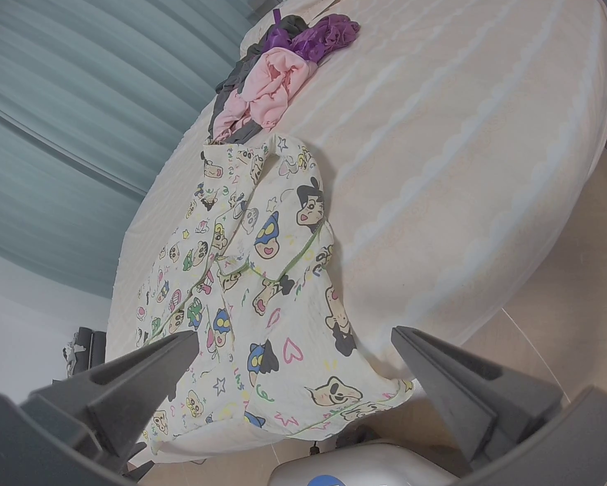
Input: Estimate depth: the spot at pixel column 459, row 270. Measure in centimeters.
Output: 14 cm
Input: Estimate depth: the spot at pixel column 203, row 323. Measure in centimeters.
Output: 29 cm
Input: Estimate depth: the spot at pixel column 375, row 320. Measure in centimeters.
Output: 16 cm
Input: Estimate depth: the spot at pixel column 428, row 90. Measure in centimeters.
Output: 19 cm
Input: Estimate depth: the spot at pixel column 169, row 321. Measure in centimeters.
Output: 36 cm
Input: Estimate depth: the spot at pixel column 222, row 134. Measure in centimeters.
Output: 47 cm
